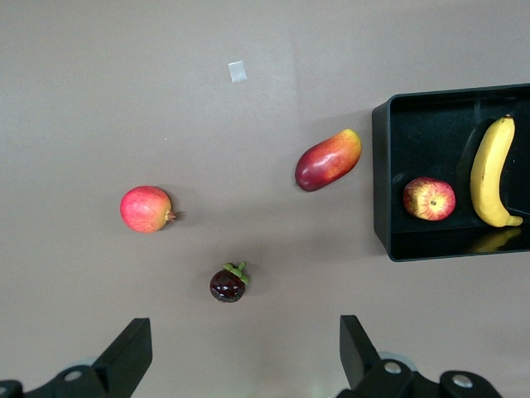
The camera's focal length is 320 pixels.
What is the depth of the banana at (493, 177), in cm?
53.8
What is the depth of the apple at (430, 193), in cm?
49.5
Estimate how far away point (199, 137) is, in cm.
53.5
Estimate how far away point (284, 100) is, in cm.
52.2
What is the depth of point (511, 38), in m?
0.501
